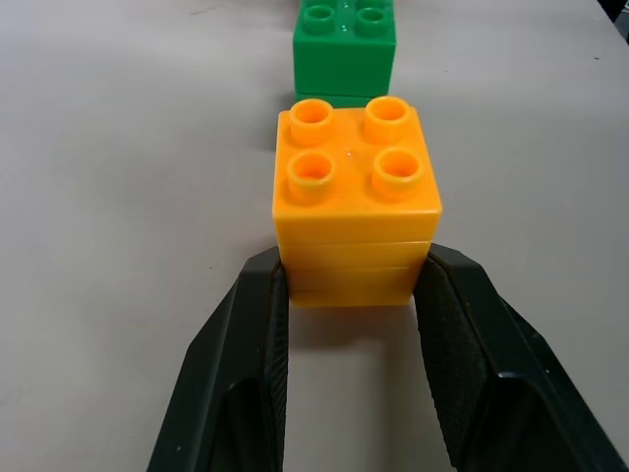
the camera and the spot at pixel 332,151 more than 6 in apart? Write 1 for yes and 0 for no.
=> 0
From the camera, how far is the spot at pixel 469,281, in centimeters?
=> 7.5 cm
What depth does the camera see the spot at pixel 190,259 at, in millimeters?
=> 114 mm
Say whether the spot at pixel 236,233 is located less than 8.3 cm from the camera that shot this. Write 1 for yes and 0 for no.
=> 0
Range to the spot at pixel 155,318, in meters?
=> 0.104 m
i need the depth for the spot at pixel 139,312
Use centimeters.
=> 10.5 cm
